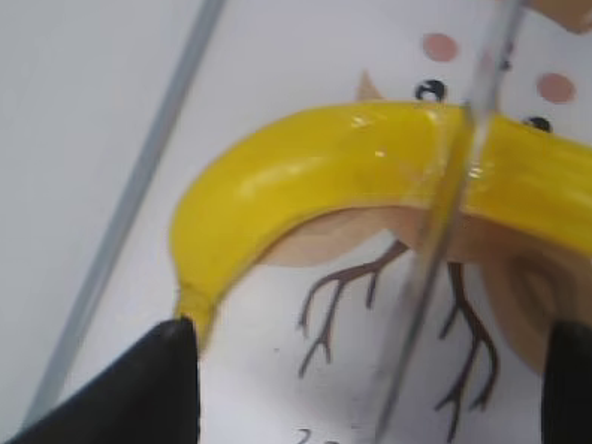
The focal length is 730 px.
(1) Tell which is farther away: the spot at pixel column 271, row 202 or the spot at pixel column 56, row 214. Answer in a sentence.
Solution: The spot at pixel column 56, row 214 is the more distant one.
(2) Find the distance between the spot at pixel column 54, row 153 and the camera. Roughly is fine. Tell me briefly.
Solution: Roughly 28cm.
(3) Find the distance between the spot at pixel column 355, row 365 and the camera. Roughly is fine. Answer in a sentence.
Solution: It's about 25cm away.
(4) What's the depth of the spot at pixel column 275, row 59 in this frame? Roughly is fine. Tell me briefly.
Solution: Somewhere near 27cm.
